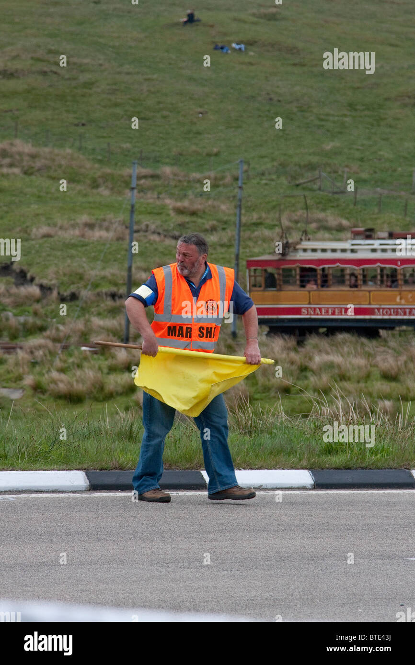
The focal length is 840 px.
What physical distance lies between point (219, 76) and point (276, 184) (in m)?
25.4

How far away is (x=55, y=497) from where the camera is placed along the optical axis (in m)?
6.54

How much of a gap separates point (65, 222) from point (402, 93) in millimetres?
35746

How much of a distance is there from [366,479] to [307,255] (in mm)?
15697

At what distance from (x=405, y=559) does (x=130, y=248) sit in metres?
16.9

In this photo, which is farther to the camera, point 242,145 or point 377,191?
point 242,145

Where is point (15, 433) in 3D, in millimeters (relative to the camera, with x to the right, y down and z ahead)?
(-1908, 1003, 8359)

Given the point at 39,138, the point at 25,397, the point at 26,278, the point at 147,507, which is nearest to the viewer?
the point at 147,507

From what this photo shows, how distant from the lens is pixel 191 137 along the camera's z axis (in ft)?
163

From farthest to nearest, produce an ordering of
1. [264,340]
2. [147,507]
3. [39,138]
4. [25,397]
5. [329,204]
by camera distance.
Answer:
[39,138]
[329,204]
[264,340]
[25,397]
[147,507]

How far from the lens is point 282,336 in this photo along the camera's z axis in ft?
73.3

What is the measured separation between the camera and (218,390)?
20.9 ft

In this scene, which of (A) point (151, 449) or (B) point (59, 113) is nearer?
(A) point (151, 449)

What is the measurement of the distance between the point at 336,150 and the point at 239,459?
42.4 metres

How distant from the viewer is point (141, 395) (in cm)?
1571

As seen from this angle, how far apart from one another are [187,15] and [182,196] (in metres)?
44.5

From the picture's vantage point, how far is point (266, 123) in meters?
52.9

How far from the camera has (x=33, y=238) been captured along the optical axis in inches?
1262

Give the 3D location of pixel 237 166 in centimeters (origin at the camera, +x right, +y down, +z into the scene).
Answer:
(160, -886, 4484)

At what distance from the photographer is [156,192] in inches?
1553

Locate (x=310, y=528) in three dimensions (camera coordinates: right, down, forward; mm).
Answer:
(712, 1356, 5793)

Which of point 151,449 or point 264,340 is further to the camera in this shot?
point 264,340

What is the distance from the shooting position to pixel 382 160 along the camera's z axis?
152 ft
